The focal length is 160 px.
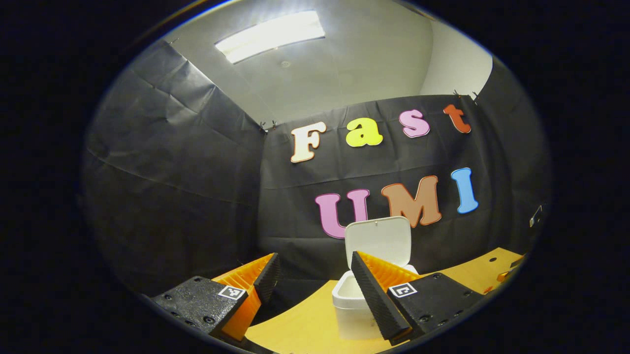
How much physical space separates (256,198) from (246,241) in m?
0.321

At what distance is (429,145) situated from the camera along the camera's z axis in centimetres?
69.0

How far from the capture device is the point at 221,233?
58.0 centimetres

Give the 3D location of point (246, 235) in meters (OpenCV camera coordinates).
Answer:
(-0.381, 0.363, 0.757)

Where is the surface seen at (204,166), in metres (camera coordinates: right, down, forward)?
(-0.466, -0.056, 0.543)

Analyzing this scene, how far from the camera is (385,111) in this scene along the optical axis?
33.20 inches

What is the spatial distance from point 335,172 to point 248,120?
0.691 meters

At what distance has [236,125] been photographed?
0.772 meters

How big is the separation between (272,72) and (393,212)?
6.190ft

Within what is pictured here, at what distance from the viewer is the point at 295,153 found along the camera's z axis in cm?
100.0

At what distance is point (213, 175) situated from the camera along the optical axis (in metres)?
0.592

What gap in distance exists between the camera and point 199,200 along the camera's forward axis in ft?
1.617

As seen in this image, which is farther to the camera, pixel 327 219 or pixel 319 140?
pixel 319 140

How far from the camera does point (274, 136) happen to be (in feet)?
3.595

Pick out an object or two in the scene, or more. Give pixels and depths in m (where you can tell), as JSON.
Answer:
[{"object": "lid", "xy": [378, 241], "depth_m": 0.352}, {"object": "bin", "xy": [352, 305]}]

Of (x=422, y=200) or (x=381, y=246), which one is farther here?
(x=422, y=200)

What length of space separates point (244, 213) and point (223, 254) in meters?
0.300

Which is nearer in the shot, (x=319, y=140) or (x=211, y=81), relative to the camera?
(x=211, y=81)
